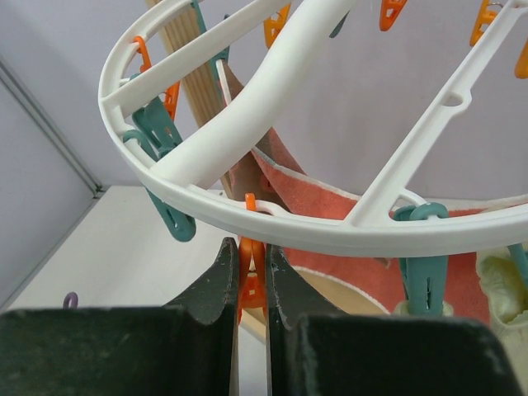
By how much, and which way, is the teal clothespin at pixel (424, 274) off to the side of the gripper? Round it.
I'd say 7 centimetres to the right.
